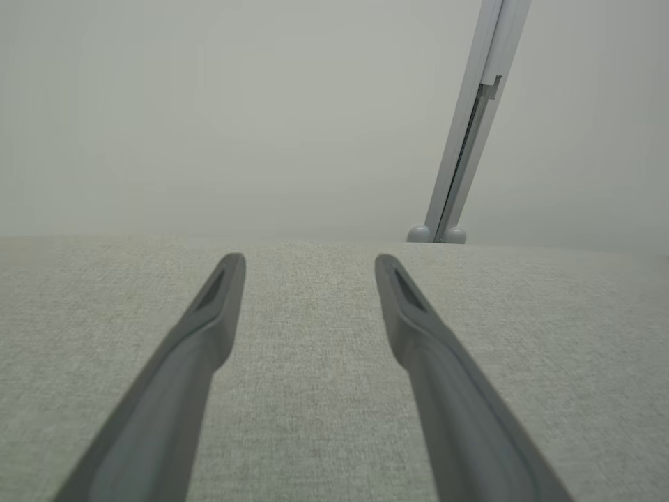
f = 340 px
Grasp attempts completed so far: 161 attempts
What's the distance to pixel (401, 315) from the camera position?
82 mm.
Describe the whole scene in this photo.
Two grey gripper fingers reach forward over a flat, pale surface with a fine, fabric-like texture. Behind it is a plain pale background, with a tilted grey metal-looking post standing toward the right. The surface between the fingers is empty.
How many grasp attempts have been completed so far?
161 attempts
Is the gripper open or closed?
The gripper is open, with a clear gap between its two fingers.
What's the straight distance from the plain pale wall @ (155, 105) over to pixel (9, 131)?
246 mm.
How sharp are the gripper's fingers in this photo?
Somewhat soft and blurry
